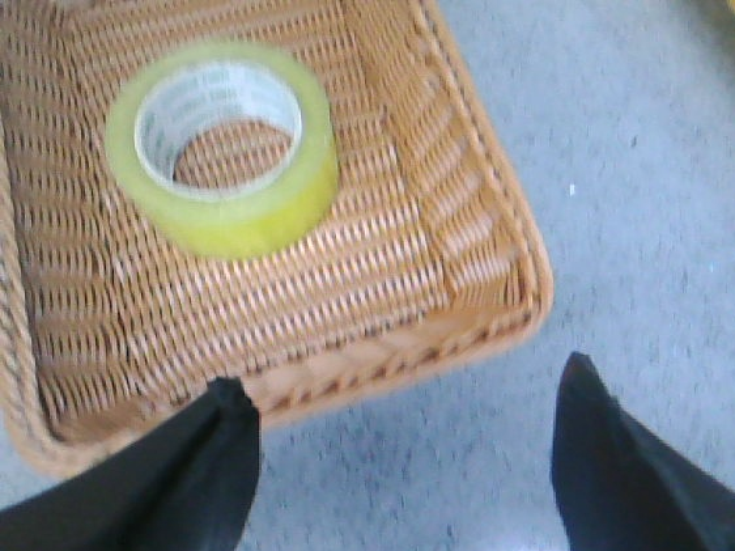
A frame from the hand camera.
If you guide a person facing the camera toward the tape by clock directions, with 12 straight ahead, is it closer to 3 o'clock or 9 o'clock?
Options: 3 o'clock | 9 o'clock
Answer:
3 o'clock
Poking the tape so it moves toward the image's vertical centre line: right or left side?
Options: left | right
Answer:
left
